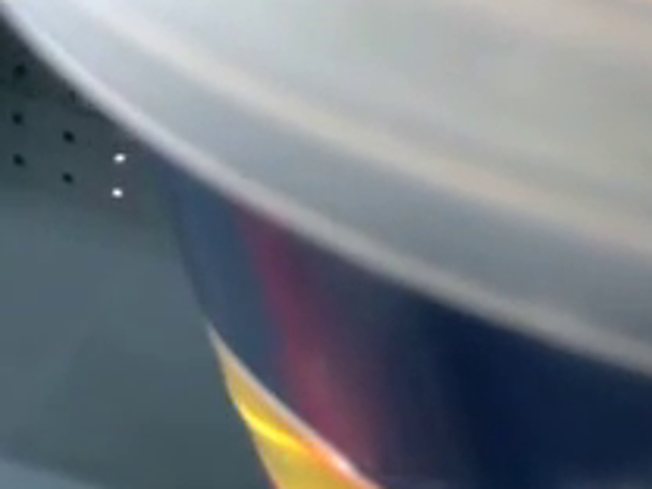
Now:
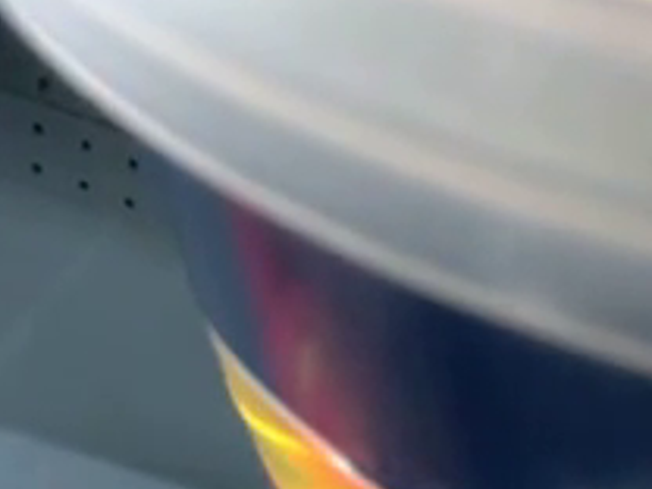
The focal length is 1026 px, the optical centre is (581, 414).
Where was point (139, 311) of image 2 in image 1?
[173, 332]
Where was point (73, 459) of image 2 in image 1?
out of view
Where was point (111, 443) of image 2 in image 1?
[145, 480]
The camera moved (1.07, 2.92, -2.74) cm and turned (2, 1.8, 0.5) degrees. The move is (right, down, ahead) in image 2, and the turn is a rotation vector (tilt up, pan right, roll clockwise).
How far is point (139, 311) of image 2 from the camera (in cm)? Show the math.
In image 1: (173, 332)
Lens distortion: small
Corrected for the turn = (173, 332) rotated by (-2, -1.8, -0.5) degrees = (136, 371)
Parallax in y = 371 - 311 = 60 px
Pixels from centre = 371 - 414 = -43 px
Depth = (focal length * move down - pixels from centre * move ahead) / parallax = (1026 * 2.92 - (-43) * (-2.74)) / 60 = (2995.92 - 117.82) / 60 = 2878.1 / 60 = 48.0 cm
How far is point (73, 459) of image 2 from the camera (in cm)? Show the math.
In image 1: out of view, so can't triangulate
Estimated depth ~ 40.2 cm
